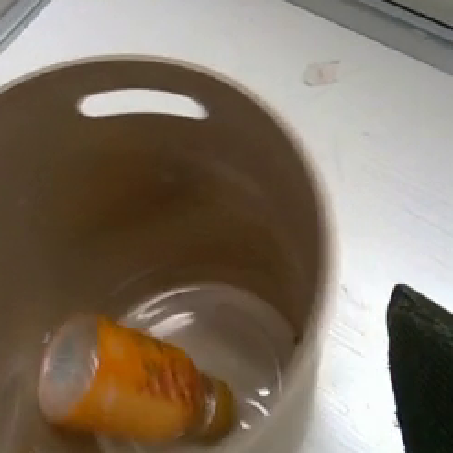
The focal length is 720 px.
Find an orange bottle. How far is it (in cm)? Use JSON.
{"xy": [114, 380], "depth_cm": 33.3}
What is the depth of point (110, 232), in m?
0.425
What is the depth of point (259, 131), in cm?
31.9
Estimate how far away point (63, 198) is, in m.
0.390
